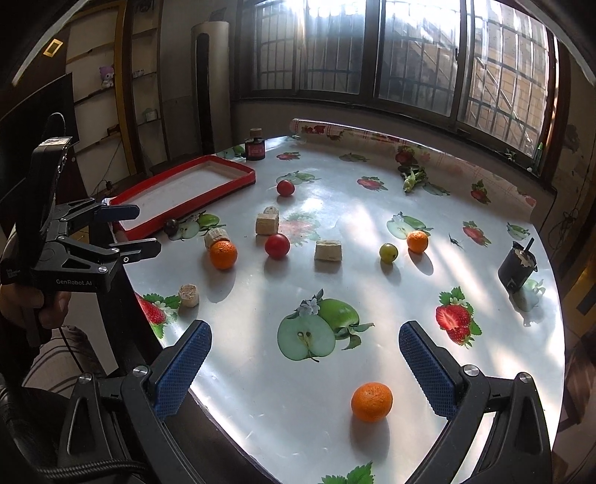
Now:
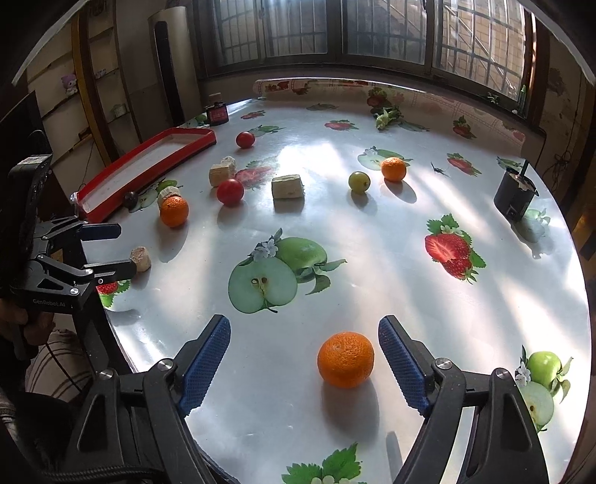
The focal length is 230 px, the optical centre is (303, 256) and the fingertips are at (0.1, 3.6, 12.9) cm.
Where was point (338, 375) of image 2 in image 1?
[367, 413]
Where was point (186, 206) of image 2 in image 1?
[235, 253]
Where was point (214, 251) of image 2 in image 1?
[263, 301]
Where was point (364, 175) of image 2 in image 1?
[393, 247]
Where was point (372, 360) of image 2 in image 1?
[391, 404]
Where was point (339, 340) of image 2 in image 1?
[370, 388]
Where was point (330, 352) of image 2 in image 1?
[363, 396]
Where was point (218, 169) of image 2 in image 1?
[264, 220]
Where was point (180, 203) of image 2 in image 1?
[230, 250]
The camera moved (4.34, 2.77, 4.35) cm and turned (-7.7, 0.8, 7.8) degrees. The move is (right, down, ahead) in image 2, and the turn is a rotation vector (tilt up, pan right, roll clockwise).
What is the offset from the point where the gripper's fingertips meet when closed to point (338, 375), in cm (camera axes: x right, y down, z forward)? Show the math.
In image 1: (367, 413)
Lens distortion: too large to triangulate
Depth by eye ≈ 11.5 cm
Right of the camera ≈ 1.9 cm
Down from the camera ≈ 6.6 cm
From the fingertips = (right, down, depth) - fingertips = (1.9, 6.6, 11.5) - (0.1, 3.6, 12.9) = (1.8, 3.0, -1.4) cm
Between the fingers? no
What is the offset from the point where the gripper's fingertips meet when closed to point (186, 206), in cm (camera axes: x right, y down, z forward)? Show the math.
In image 1: (235, 253)
Lens distortion: too large to triangulate
Depth by eye ≈ 23.4 cm
Right of the camera ≈ -13.5 cm
Down from the camera ≈ -5.7 cm
From the fingertips = (right, down, depth) - fingertips = (-13.5, -5.7, 23.4) - (0.1, 3.6, 12.9) = (-13.6, -9.3, 10.5) cm
Between the fingers? no
